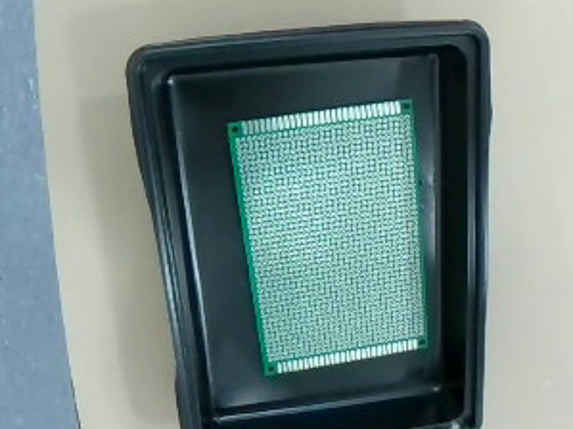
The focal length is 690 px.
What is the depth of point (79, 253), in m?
0.294
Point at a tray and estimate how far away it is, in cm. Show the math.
Pixel: (181, 272)
Opposite edges: (161, 262), (487, 226)
Apparent span = √((487 − 161)² + (262 − 226)²) = 328 px
Real span ≈ 13.1 cm
Depth = focal length × real span ÷ apparent span = 690 × 13.1 ÷ 328 = 27.6 cm
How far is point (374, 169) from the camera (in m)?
0.292
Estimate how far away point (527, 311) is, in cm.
32.7
